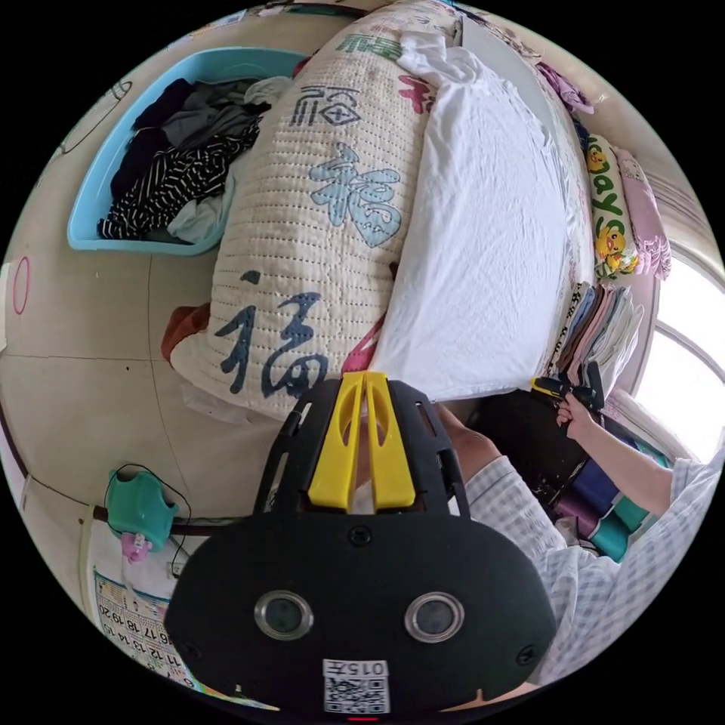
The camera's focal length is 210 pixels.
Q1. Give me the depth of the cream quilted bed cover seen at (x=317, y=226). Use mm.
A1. The camera is 126 millimetres from the cream quilted bed cover seen at (x=317, y=226).

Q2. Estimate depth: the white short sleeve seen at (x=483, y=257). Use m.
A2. Looks like 0.207 metres.

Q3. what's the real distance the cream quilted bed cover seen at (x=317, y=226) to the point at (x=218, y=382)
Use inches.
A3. Approximately 5.6 inches.

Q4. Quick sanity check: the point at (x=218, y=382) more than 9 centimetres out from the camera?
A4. yes

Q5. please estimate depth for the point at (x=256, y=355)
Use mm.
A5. Estimated at 143 millimetres.

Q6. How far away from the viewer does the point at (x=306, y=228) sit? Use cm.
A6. Depth: 12.3 centimetres.

